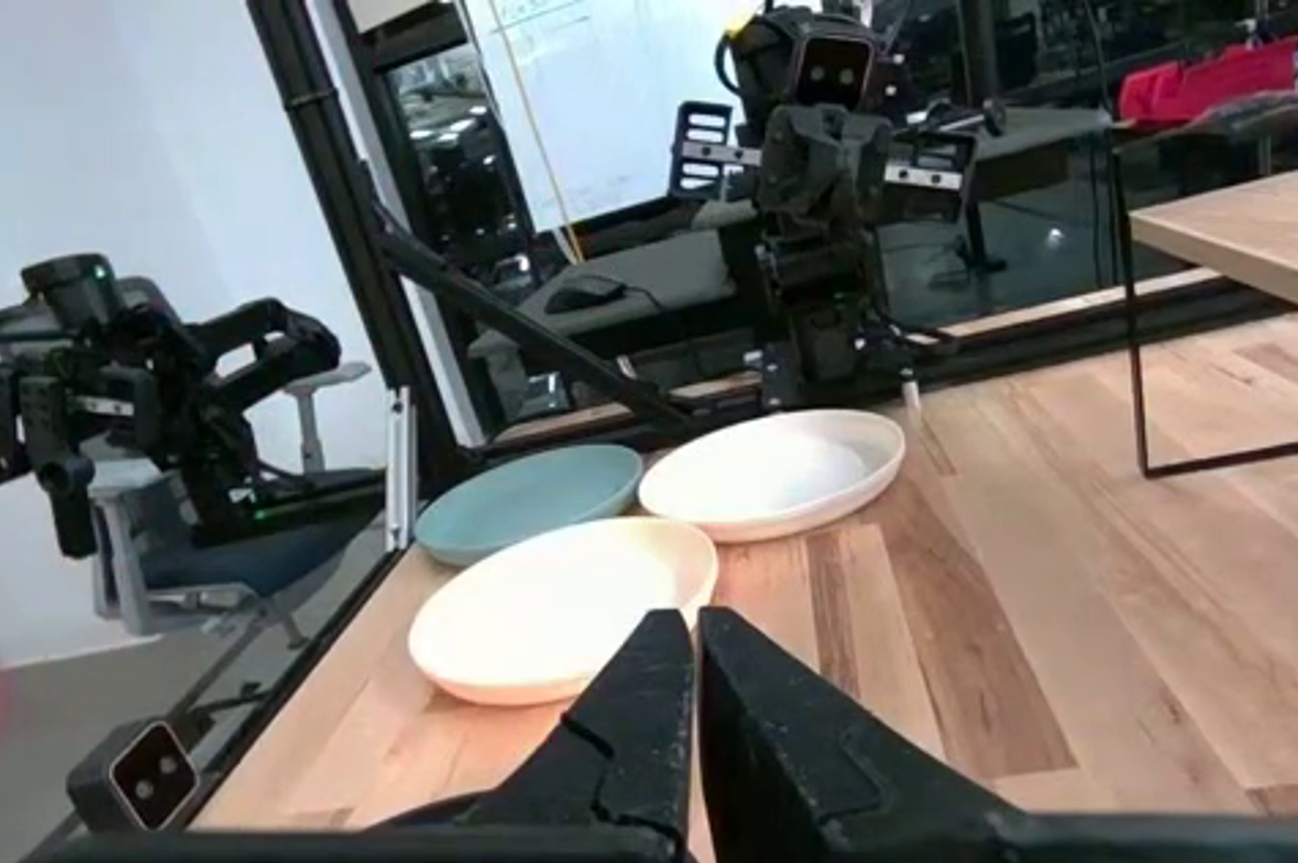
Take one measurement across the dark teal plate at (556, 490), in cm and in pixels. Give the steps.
Real span ≈ 18.7 cm
Edges: (416, 538), (641, 462)
Span in the image = √((641 - 416)² + (538 - 462)²) = 237 px
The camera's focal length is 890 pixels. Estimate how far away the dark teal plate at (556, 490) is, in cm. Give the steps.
Distance from the camera = focal length · real span / span in the image = 890 · 18.7 / 237 = 70.2 cm
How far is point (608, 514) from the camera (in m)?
0.644
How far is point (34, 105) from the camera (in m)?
2.371
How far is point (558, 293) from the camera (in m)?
1.218
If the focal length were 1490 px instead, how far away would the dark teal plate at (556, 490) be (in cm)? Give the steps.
Distance from the camera = focal length · real span / span in the image = 1490 · 18.7 / 237 = 117.6 cm
